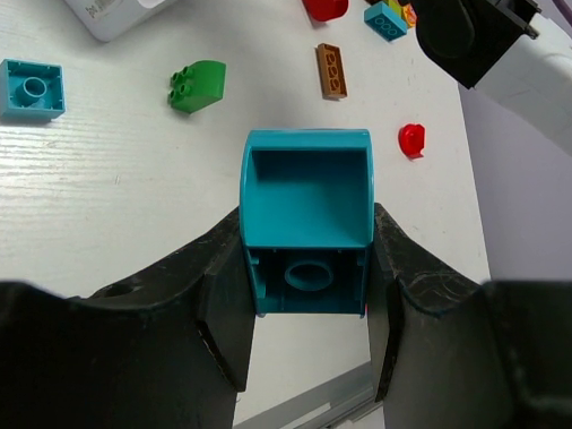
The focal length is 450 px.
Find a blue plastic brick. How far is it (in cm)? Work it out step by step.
Location: (29, 88)
Opposite edges: (31, 62), (31, 119)
Size in pixels = 119 - 62 = 57 px
Actual size ≈ 3.6 cm
Distance from the camera = focal length · actual size / size in pixels = 450 · 3.6 / 57 = 28.4 cm
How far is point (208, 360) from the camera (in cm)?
8.0
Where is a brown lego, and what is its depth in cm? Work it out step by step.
Location: (329, 54)
Opposite edges: (326, 44), (335, 97)
Size in pixels = √((335 - 326)² + (97 - 44)²) = 54 px
Actual size ≈ 6.7 cm
Distance from the camera = focal length · actual size / size in pixels = 450 · 6.7 / 54 = 55.8 cm
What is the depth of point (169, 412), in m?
0.07
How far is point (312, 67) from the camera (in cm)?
52.5
